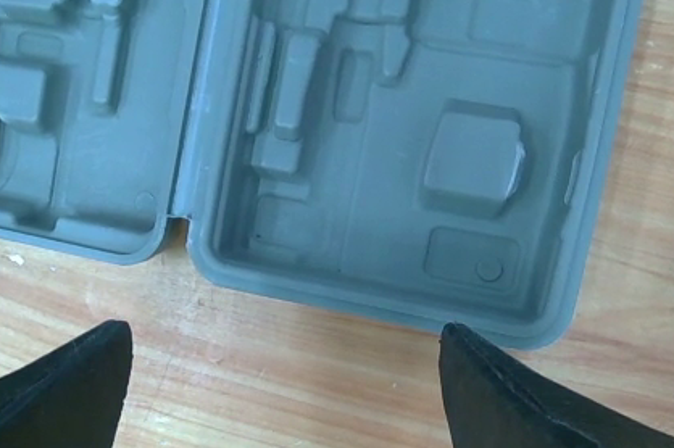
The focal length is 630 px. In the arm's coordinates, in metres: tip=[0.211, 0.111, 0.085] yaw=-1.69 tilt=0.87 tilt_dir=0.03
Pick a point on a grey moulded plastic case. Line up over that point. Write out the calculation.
Grey moulded plastic case: at (358, 74)
Spot straight below the gripper: (326, 309)
Offset right in the image ≈ 0.013 m
Offset up in the image ≈ 0.079 m
Image right, in the arm's axes = (cos(yaw), sin(yaw)) = (cos(-1.69), sin(-1.69)) = (-0.119, -0.993)
Image up, in the arm's axes = (-sin(yaw), cos(yaw)) = (0.993, -0.119)
Move = offset right * image right + offset up * image up = 0.013 * (-0.119, -0.993) + 0.079 * (0.993, -0.119) = (0.077, -0.022) m
Goal = tip + move = (0.211, 0.111) + (0.077, -0.022) = (0.288, 0.089) m
Length of the move = sqrt(0.077^2 + (-0.022)^2) = 0.080 m
Lined up to begin with (within 0.02 m)? 0.080 >= 0.02, so no
